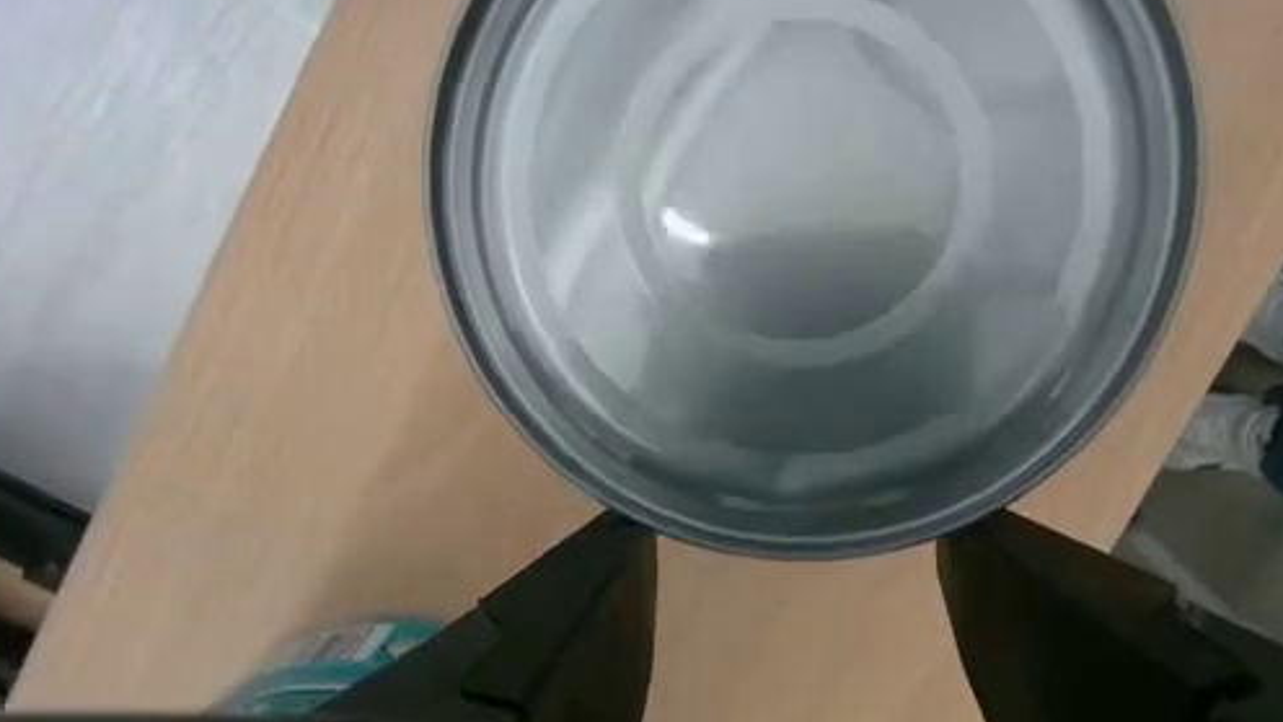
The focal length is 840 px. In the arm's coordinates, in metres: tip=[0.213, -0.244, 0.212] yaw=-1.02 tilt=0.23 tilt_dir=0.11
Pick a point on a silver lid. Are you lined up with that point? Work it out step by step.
Silver lid: at (816, 146)
Going straight down, the gripper lands at: (792, 537)
Error right in the image ≈ 0.000 m
Error up in the image ≈ 0.048 m
Image right, in the arm's axes = (cos(yaw), sin(yaw)) = (cos(-1.02), sin(-1.02)) = (0.523, -0.852)
Image up, in the arm's axes = (-sin(yaw), cos(yaw)) = (0.852, 0.523)
Move = error right * image right + error up * image up = 0.000 * (0.523, -0.852) + 0.048 * (0.852, 0.523) = (0.041, 0.025) m
Goal = tip + move = (0.213, -0.244) + (0.041, 0.025) = (0.254, -0.219) m
Distance to move = sqrt(0.041^2 + 0.025^2) = 0.048 m
Lined up (within 0.02 m)? 0.048 >= 0.02, so no
